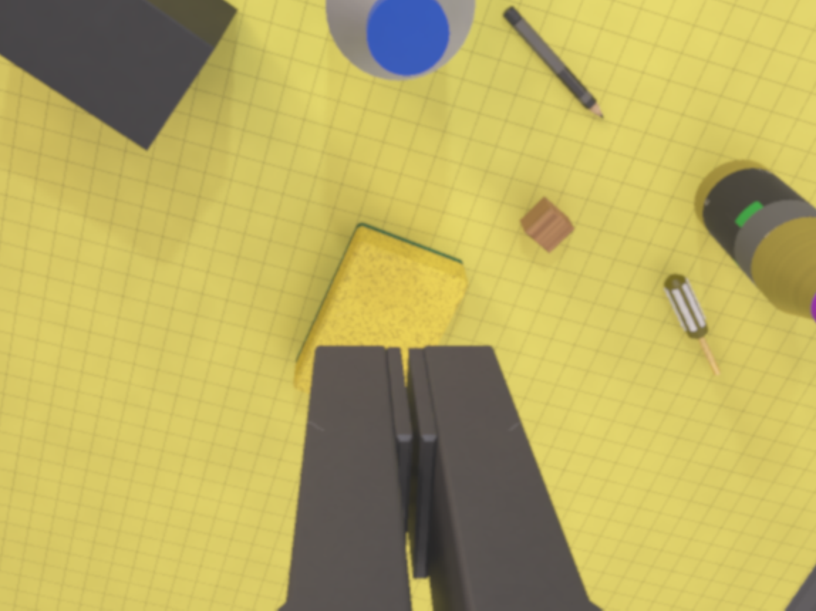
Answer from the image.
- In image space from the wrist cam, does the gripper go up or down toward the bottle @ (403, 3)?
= up
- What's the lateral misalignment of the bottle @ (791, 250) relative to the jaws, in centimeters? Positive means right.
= 21.7
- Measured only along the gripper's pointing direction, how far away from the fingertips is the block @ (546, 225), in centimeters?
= 39.0
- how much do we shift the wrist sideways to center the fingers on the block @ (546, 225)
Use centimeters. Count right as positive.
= 11.8
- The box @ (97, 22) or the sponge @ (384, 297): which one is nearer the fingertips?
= box
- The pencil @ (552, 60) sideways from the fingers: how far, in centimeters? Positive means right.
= 11.4
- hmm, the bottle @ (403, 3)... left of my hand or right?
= right
